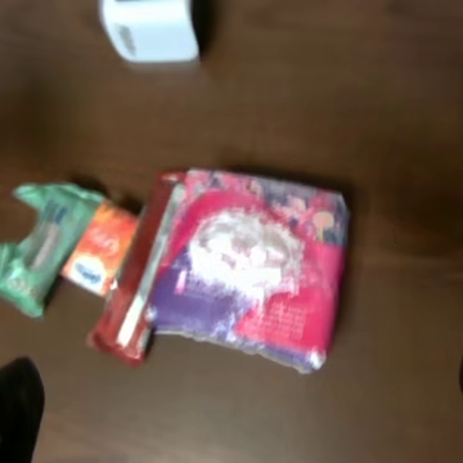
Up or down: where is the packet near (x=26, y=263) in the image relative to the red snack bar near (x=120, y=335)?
Up.

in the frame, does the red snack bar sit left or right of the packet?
Right.

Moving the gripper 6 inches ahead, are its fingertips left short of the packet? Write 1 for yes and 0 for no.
1

